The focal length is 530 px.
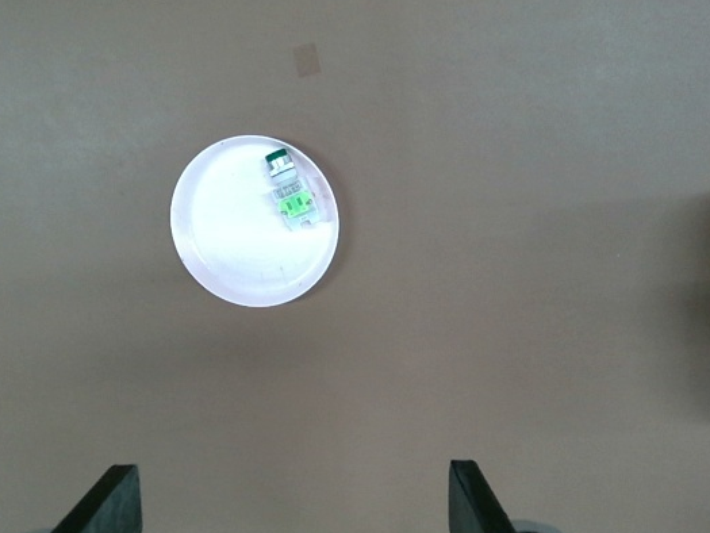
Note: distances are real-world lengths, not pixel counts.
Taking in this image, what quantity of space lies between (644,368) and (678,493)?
15.9cm

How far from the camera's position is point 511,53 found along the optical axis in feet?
1.701

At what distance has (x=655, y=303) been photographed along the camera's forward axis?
1.836ft

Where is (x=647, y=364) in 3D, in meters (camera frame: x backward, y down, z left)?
(-0.574, 0.106, -0.315)

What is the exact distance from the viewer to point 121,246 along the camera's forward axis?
593 millimetres

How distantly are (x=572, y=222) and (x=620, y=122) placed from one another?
10.5 cm

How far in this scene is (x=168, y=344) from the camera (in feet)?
2.016

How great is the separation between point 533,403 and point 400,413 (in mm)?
149

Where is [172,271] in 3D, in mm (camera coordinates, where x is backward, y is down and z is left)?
(-594, 5, 210)

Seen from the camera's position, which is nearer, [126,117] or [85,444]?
[126,117]

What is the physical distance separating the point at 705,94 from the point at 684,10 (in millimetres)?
79

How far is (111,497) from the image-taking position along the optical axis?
127mm

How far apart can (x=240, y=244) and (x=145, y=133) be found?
15.8cm

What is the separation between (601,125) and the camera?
52.6 centimetres

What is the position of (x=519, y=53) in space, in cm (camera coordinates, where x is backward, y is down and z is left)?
(-51.8, -20.7, -16.0)

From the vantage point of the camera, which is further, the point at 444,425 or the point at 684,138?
the point at 444,425

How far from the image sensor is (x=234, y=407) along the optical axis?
625 millimetres

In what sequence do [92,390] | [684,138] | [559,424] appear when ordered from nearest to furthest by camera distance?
[684,138], [559,424], [92,390]

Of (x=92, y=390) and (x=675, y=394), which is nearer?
(x=675, y=394)

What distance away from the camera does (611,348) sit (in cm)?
57.3

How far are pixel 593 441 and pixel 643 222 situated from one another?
0.250 m

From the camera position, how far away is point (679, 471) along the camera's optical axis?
59.8cm

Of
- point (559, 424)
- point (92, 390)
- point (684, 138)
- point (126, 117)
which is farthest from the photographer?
point (92, 390)
